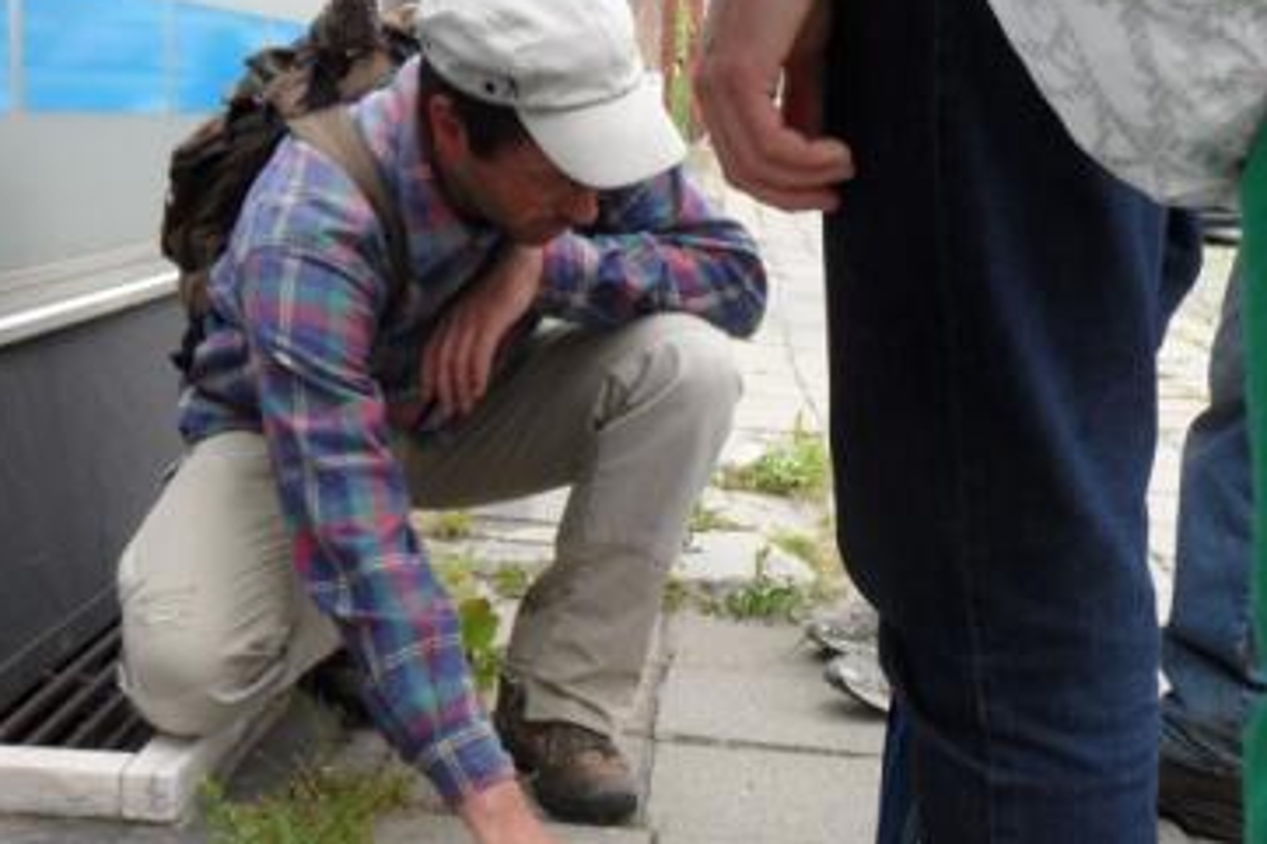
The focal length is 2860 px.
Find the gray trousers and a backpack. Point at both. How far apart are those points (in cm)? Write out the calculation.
Gray trousers: pixel (498, 450), depth ~ 285.6 cm
Backpack: pixel (253, 141), depth ~ 265.6 cm
Offset across the image ~ 35.4 cm
Depth offset = 285.6 - 265.6 = 20.0 cm
Straight-line distance = sqrt(offset across the image**2 + depth offset**2) = sqrt(35.4**2 + 20.0**2) = 40.7 cm
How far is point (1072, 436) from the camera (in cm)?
165.2
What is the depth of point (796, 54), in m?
1.68
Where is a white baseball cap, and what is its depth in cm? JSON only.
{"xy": [551, 57], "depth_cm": 233.9}
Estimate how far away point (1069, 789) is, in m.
1.72
